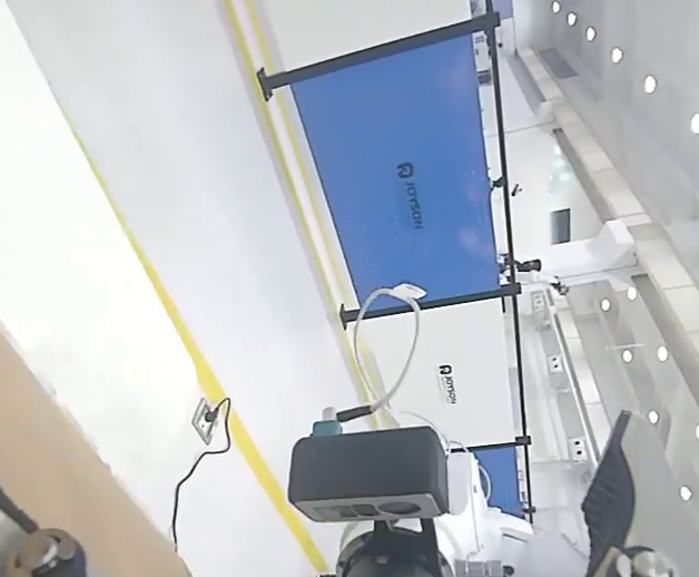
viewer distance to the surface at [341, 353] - 3.5 m
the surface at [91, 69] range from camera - 1.7 m
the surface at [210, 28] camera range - 2.5 m
